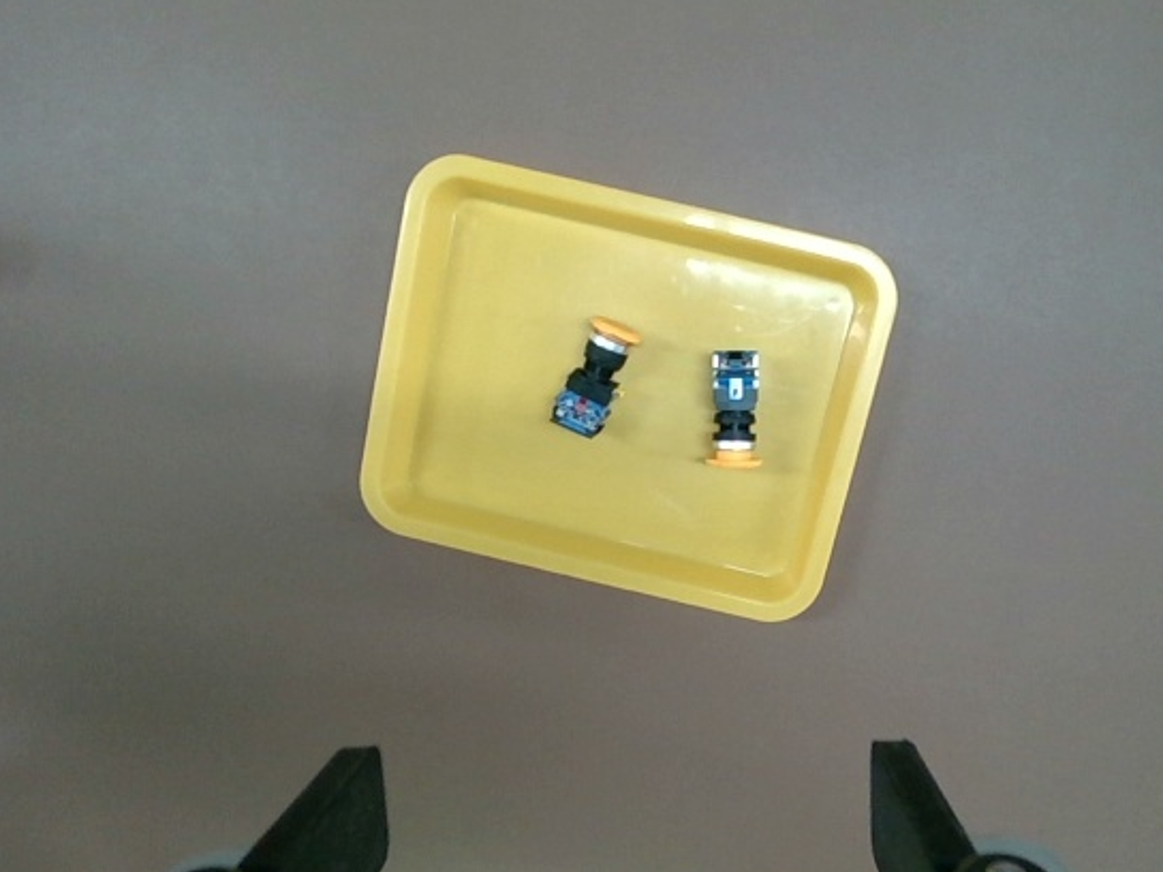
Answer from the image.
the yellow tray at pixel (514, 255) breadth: 32.8 centimeters
